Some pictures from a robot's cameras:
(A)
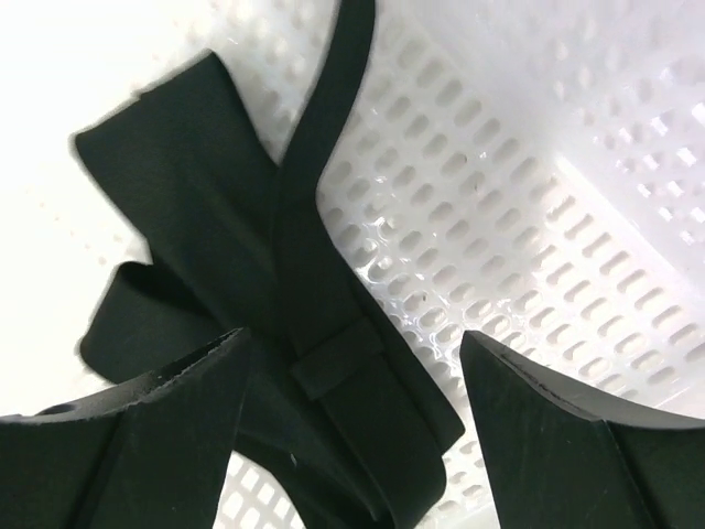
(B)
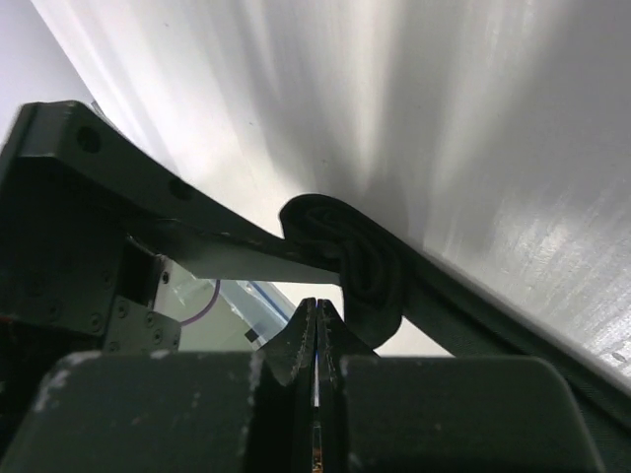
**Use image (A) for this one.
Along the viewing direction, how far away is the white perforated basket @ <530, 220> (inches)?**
6.1 inches

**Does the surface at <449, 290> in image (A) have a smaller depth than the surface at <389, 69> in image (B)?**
Nope

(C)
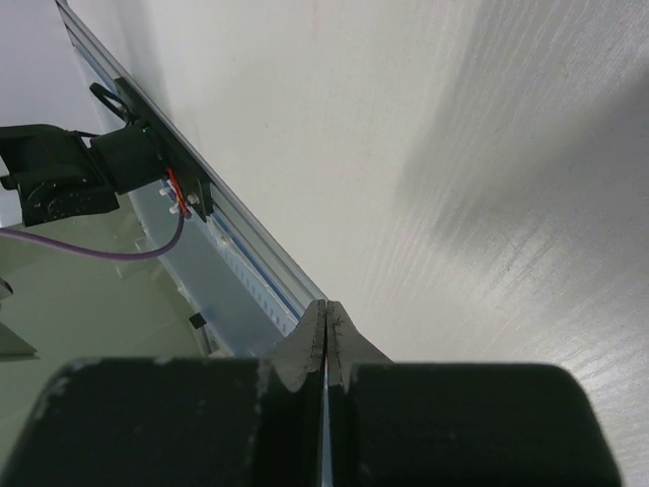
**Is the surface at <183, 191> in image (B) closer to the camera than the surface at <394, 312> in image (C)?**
Yep

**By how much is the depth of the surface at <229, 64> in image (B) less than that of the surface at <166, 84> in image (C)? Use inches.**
6.5 inches

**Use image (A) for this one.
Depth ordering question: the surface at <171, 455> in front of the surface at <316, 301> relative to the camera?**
Yep

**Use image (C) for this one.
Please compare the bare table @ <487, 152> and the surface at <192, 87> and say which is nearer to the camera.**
The bare table @ <487, 152>

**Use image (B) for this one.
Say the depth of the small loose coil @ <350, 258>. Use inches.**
5.9 inches

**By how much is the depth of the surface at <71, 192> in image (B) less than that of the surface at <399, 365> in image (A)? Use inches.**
1.6 inches

